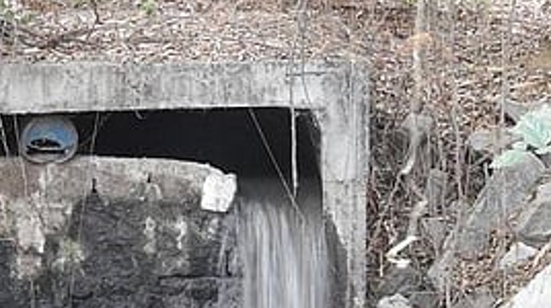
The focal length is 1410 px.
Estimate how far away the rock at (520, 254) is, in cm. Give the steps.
Edges: (496, 268), (531, 245)
Physical size: about 22.2 cm
Size in the image = sqrt((531 - 496)^2 + (268 - 245)^2) = 42 px
Depth = focal length * physical size / size in the image = 1410 * 22.2 / 42 = 745.3 cm
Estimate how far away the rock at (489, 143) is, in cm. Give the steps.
Edges: (466, 141), (512, 141)
Physical size: about 26.8 cm
Size in the image = 512 - 466 = 46 px
Depth = focal length * physical size / size in the image = 1410 * 26.8 / 46 = 821.5 cm
